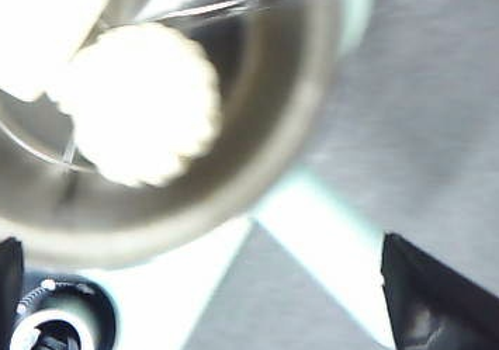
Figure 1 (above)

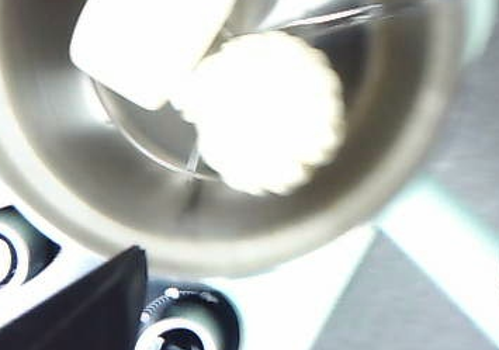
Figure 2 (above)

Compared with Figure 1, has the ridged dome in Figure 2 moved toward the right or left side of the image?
right

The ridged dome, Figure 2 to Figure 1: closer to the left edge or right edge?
left edge

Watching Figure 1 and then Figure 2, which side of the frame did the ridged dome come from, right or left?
left

